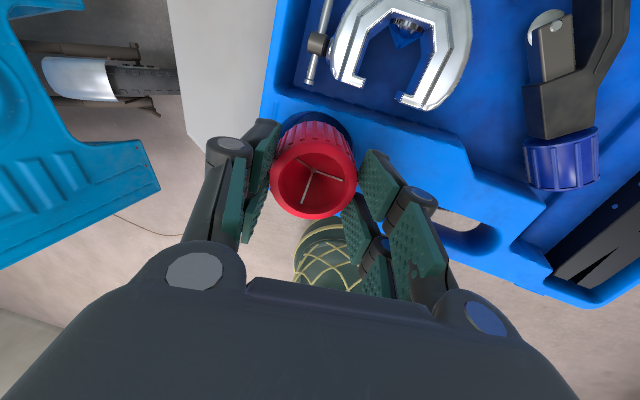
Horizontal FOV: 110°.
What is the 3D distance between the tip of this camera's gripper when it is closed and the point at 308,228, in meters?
1.084

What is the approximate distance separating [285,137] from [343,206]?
56 mm

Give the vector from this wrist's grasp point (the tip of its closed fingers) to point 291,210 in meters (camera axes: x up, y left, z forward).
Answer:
(-0.014, 0.014, 0.013)

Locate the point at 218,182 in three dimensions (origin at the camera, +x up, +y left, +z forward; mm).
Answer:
(5, 29, 65)

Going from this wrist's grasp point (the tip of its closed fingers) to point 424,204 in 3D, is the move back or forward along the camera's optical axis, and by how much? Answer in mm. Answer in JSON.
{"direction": "back", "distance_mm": 40}

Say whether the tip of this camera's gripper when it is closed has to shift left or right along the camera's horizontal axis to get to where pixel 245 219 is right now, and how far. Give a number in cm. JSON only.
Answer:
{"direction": "left", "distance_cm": 3.1}

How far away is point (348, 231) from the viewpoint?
0.135 metres

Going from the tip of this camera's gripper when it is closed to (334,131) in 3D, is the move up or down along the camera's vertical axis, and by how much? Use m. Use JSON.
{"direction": "up", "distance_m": 0.036}

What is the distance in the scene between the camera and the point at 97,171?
2.683 feet

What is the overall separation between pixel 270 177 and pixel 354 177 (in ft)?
0.157

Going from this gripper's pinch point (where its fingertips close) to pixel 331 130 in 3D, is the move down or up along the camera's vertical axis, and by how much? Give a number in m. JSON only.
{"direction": "up", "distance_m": 0.037}

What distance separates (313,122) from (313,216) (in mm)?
61

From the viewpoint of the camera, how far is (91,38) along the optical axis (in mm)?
1028

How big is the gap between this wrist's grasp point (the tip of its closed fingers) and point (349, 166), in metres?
0.023

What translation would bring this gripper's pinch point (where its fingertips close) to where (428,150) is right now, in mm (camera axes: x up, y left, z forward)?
(26, -76, 25)

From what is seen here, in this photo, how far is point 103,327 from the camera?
2.6 centimetres

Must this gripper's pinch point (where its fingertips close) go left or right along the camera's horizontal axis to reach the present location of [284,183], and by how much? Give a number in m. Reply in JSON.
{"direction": "left", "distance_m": 0.018}

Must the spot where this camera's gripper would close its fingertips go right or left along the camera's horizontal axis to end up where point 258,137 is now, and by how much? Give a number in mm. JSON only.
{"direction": "left", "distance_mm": 22}

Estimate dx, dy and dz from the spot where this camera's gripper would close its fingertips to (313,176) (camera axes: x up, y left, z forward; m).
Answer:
(0.008, 0.001, 0.022)

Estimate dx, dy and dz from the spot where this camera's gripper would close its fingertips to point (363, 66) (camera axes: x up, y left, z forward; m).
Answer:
(0.089, -0.034, 0.036)
